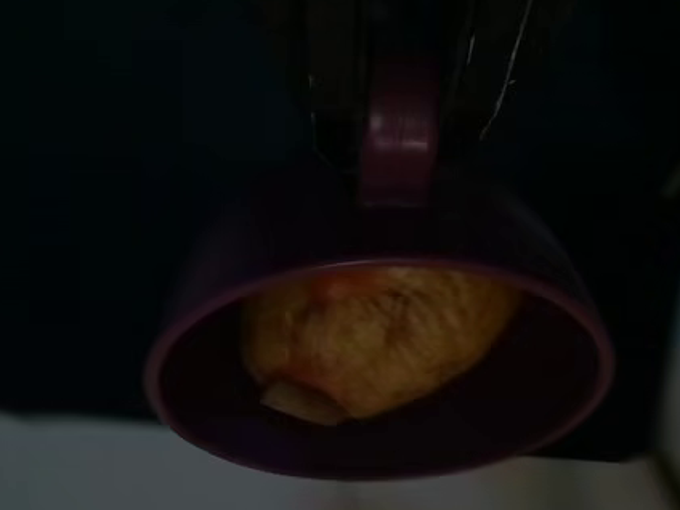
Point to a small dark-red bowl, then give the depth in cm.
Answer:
(377, 331), 13.1 cm

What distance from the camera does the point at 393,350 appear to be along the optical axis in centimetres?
13.4

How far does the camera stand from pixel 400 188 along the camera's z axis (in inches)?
3.38

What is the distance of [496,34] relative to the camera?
68 millimetres

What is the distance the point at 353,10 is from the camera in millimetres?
64

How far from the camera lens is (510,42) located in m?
0.069

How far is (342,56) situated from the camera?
2.72 inches

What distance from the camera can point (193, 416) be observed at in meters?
0.152

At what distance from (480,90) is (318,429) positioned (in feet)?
0.374

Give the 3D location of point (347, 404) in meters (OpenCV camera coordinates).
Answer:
(0.002, 0.034, 0.144)

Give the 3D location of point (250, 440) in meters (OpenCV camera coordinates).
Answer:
(-0.022, 0.046, 0.160)

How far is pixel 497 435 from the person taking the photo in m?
0.156

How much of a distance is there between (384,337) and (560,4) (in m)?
0.081

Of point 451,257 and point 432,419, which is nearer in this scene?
point 451,257

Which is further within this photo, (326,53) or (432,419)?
(432,419)
